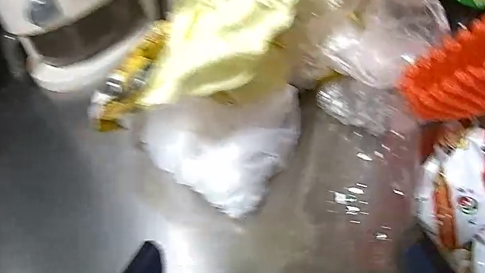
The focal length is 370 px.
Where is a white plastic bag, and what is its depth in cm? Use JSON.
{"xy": [219, 149], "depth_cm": 20.5}
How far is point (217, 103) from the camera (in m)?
0.204
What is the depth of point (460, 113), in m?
0.158
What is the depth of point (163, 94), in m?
0.145
